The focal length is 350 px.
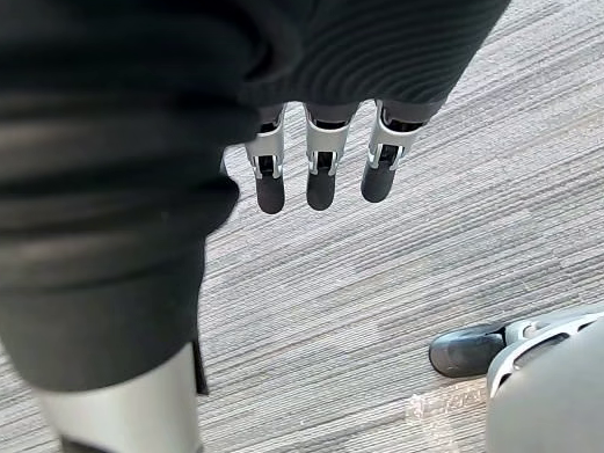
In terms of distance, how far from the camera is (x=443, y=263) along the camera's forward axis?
536 mm

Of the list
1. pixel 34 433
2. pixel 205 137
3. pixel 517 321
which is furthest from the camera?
pixel 34 433

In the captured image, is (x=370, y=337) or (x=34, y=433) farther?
(x=34, y=433)

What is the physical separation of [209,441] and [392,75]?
0.68 meters

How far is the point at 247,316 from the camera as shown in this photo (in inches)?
24.37

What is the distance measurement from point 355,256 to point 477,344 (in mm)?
214

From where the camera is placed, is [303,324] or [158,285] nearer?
[158,285]

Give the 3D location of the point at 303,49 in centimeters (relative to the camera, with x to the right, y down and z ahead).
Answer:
(0.0, -3.1, 6.1)

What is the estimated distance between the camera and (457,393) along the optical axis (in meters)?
0.50

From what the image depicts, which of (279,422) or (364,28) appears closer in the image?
(364,28)

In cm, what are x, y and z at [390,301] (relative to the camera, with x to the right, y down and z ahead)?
(13.8, 11.9, 54.9)

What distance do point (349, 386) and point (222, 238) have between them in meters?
0.35

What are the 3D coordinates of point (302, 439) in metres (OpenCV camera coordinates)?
(0.000, 0.336, 0.548)

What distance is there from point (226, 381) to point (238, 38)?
0.64 m

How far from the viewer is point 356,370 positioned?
0.54 meters

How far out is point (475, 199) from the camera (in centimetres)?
53.9

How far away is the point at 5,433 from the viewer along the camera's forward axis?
737 millimetres

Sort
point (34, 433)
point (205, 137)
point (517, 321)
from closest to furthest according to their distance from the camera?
point (205, 137) → point (517, 321) → point (34, 433)

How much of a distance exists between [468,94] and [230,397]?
2.134 feet

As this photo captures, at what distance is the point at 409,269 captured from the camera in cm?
54.9

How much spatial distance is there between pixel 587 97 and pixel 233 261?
24.71 inches

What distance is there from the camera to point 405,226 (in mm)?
564

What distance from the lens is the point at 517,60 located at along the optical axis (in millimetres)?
561
